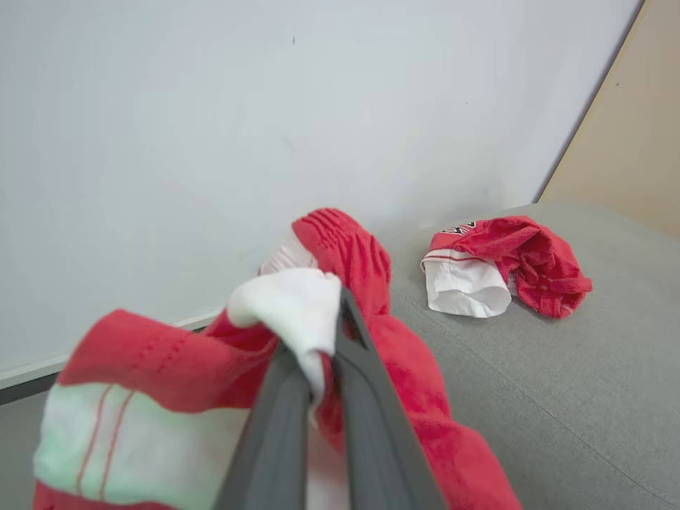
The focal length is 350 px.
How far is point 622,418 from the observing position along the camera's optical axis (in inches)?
14.88

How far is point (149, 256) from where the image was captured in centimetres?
57.1

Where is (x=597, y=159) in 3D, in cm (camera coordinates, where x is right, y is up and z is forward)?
(98.6, 36.5, 137.4)

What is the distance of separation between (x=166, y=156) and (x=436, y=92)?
0.626 metres

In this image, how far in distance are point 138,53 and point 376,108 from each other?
1.493 feet

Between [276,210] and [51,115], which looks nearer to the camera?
[51,115]

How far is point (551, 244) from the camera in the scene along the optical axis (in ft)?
1.479

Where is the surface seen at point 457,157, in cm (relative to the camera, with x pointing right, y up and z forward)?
(33.9, 28.2, 103.5)

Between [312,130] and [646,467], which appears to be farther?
[312,130]

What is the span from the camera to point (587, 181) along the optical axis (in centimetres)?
140.9

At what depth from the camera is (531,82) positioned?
1.077m

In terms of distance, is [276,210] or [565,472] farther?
[276,210]

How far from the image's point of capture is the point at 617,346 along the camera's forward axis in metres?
0.460

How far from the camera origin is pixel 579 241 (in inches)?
28.27

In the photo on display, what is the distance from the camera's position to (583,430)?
372mm

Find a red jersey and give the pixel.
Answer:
(372, 332)

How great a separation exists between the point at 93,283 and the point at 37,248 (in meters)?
0.100

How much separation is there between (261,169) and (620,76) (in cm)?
141.4
